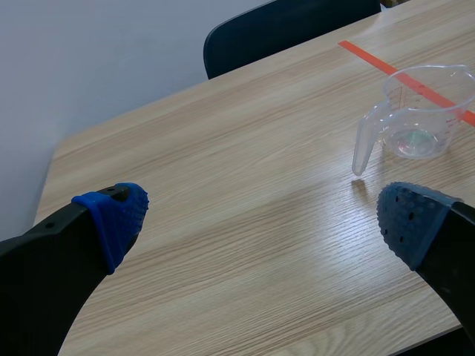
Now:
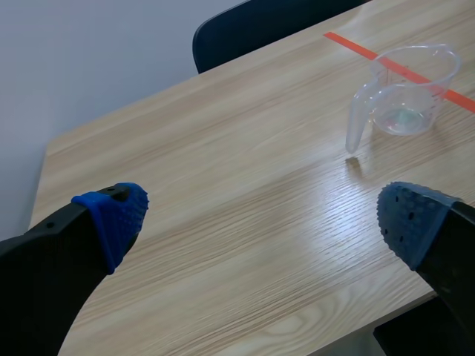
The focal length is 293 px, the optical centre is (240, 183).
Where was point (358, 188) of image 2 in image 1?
[362, 213]
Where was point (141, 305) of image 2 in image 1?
[133, 323]
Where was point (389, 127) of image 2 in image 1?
[400, 148]
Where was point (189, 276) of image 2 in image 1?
[183, 296]
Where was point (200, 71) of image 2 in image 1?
[209, 77]
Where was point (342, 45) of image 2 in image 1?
[357, 56]
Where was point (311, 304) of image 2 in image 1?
[304, 337]
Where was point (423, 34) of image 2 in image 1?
[443, 47]
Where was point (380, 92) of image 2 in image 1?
[391, 115]
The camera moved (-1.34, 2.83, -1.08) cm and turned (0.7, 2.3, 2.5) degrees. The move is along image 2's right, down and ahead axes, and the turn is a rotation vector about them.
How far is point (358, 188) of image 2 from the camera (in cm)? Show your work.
In image 1: (362, 213)
Lens distortion: small
With the camera's turn undone = (362, 213) rotated by (-0.7, -2.3, -2.5) degrees = (350, 211)
Disparity in y = 211 - 188 = 23 px
Pixels from centre = 211 - 183 = 28 px
Depth = (focal length × move down - pixels from centre × move ahead) / disparity = (293 × 2.83 - 28 × (-1.08)) / 23 = (829.19 - (-30.24)) / 23 = 859.43 / 23 = 37.4 cm
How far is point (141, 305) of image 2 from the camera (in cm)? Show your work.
In image 1: (133, 323)
Lens distortion: small
With the camera's turn undone = (133, 323) rotated by (-0.7, -2.3, -2.5) degrees = (125, 335)
Disparity in y = 335 - 305 = 30 px
Pixels from centre = 335 - 183 = 152 px
Depth = (focal length × move down - pixels from centre × move ahead) / disparity = (293 × 2.83 - 152 × (-1.08)) / 30 = (829.19 - (-164.16)) / 30 = 993.35 / 30 = 33.1 cm
